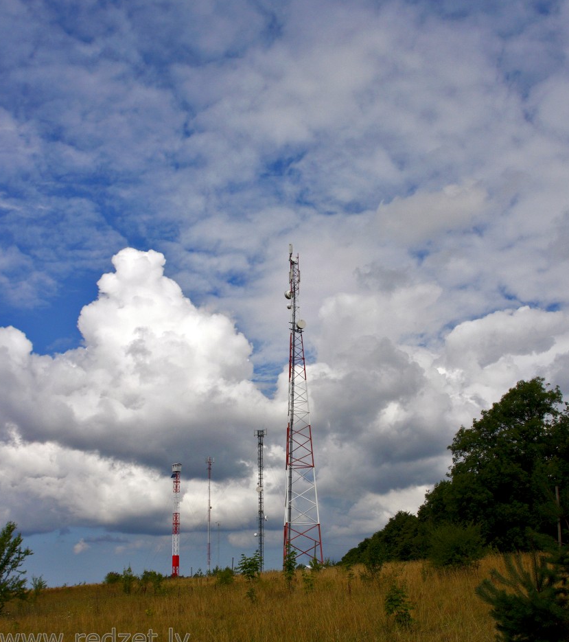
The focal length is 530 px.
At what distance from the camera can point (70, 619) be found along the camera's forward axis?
13.4 m

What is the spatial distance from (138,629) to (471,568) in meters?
11.9

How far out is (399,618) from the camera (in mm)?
10939

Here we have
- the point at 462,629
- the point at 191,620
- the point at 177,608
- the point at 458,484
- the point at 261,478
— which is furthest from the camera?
the point at 261,478

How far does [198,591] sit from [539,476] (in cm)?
1486

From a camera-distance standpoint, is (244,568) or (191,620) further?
(244,568)

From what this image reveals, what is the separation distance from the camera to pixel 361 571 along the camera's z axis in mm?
19255

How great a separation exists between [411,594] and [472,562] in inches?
206

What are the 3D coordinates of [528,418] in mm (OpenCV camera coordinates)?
(17300, 6969, 37557)

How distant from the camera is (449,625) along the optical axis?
10.7 metres

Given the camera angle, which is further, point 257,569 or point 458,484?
point 458,484

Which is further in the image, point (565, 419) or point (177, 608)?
point (565, 419)

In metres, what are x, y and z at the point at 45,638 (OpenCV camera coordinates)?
(-5.10, 6.79, 11.22)

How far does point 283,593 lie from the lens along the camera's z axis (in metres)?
15.8

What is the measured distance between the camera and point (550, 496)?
6.16m

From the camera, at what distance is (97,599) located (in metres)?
19.3

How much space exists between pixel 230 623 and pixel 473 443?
1203 inches

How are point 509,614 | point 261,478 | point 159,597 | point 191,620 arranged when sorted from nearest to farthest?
1. point 509,614
2. point 191,620
3. point 159,597
4. point 261,478

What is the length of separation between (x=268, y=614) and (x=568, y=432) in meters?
29.8

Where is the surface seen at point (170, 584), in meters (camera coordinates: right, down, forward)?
(-4.72, 10.95, 21.79)

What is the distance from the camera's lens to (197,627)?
441 inches

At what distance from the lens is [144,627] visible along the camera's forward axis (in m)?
11.5

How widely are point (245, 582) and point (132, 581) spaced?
19.1 ft
